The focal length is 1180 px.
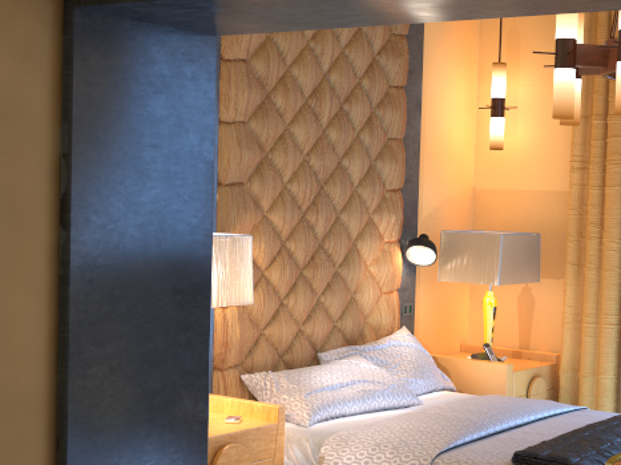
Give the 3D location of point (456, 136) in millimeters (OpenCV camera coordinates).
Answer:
(917, -605, 7364)

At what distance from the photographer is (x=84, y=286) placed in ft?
11.5

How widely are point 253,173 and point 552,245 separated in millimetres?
2256

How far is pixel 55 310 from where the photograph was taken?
3492mm

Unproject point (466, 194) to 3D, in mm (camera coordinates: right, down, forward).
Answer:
(992, -243, 7482)

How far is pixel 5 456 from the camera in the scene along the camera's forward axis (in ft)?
11.1

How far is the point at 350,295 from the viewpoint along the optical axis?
254 inches

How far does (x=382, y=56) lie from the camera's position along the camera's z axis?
21.6 feet

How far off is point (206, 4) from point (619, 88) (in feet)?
5.88

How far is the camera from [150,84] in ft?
12.1

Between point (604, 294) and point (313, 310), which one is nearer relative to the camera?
point (313, 310)

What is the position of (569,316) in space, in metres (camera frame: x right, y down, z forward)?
(1.54, 0.50, 6.89)

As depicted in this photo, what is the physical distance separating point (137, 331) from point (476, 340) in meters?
4.18

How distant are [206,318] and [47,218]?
0.69 m

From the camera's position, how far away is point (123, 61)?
3.60 meters

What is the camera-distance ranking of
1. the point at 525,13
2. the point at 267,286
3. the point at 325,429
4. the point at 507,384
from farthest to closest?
the point at 507,384
the point at 267,286
the point at 325,429
the point at 525,13

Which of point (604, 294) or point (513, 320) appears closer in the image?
point (604, 294)

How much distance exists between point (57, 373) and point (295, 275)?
264 cm

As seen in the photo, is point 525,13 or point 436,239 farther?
point 436,239

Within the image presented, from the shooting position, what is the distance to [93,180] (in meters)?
3.53

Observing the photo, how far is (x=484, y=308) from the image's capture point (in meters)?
6.92

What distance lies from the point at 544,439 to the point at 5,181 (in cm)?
279

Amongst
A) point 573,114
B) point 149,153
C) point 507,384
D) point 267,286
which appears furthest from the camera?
point 507,384
